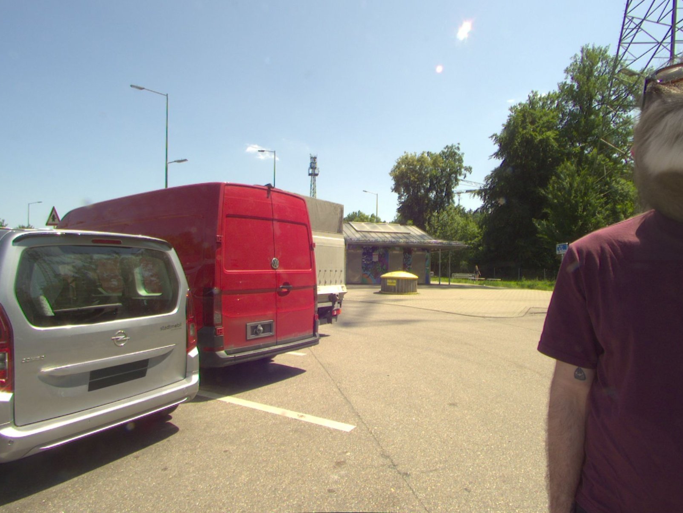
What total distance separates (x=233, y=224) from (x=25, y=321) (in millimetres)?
2560

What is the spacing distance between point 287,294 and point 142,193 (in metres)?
2.57

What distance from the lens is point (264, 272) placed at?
535 centimetres

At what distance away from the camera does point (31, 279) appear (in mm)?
2930

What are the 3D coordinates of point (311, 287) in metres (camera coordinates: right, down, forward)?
(-0.43, 0.43, 6.15)

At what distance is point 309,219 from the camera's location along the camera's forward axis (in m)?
6.25

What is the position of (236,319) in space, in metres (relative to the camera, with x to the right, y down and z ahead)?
(-1.25, 0.73, 5.01)

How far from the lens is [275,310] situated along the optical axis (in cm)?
548

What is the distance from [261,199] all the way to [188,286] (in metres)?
1.75

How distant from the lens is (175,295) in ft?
12.8

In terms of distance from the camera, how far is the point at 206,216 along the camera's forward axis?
16.6 ft

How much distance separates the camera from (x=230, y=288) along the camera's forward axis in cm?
497

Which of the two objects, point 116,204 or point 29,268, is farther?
point 116,204

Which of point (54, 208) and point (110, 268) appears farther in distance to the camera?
point (54, 208)

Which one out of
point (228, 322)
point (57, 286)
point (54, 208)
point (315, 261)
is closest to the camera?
point (57, 286)

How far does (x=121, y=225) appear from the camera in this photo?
6253 millimetres

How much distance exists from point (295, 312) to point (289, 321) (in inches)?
7.6

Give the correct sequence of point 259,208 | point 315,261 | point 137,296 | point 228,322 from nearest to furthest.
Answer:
1. point 137,296
2. point 228,322
3. point 259,208
4. point 315,261

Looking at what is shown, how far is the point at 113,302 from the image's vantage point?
3314mm

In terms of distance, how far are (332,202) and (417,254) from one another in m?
21.7

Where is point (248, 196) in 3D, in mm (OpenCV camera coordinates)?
(-1169, -731, 5292)

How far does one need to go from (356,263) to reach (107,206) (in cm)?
2302
